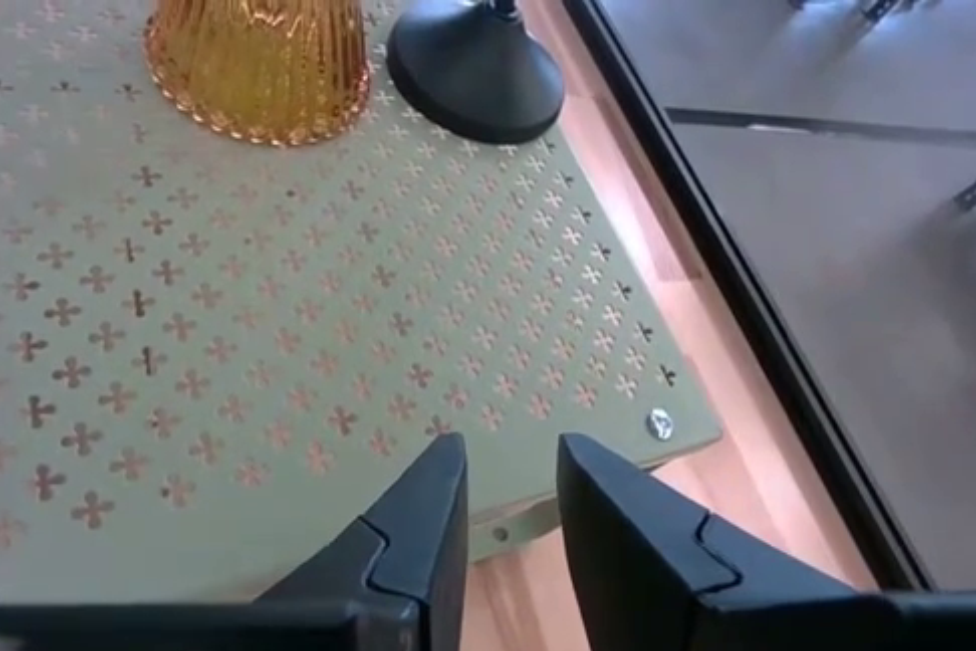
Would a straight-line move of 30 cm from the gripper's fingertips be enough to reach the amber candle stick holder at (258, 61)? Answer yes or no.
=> yes
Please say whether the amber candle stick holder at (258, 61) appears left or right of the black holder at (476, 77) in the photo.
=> left
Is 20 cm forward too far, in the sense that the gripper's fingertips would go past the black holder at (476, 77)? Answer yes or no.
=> yes
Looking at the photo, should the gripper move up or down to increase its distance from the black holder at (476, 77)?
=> down
